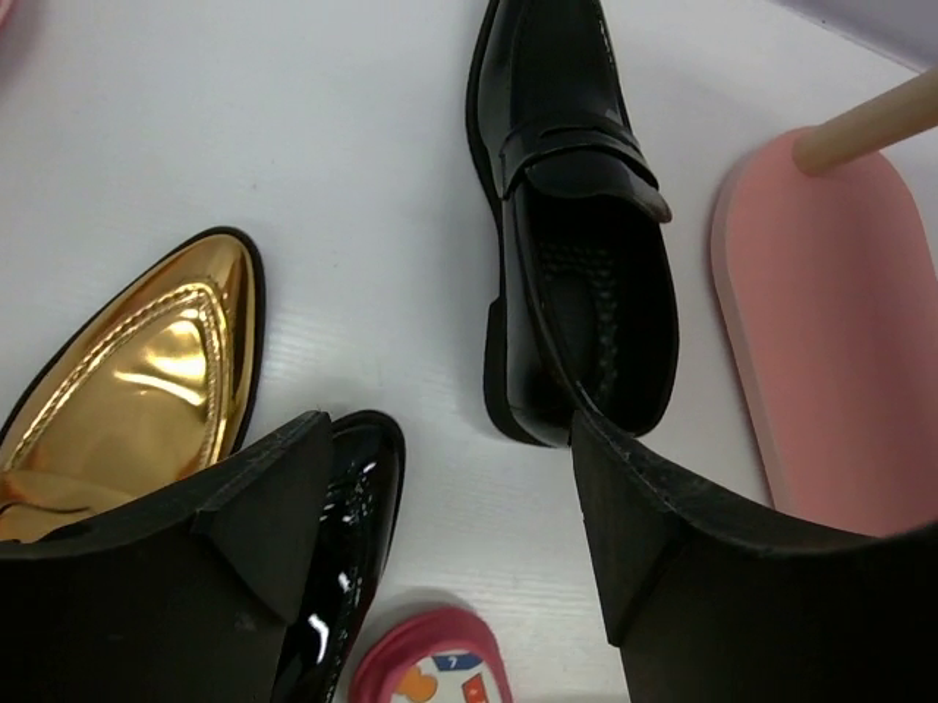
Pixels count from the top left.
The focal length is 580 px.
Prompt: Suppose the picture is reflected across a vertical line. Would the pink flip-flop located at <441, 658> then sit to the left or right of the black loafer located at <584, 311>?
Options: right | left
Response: right

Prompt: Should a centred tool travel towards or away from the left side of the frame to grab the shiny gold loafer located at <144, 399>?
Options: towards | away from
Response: towards

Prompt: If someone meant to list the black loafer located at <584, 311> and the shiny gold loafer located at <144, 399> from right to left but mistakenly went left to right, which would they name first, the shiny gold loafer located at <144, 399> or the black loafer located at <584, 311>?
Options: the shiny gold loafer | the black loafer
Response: the shiny gold loafer

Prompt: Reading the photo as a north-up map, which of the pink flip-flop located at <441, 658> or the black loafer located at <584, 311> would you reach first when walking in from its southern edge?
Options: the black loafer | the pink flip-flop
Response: the pink flip-flop

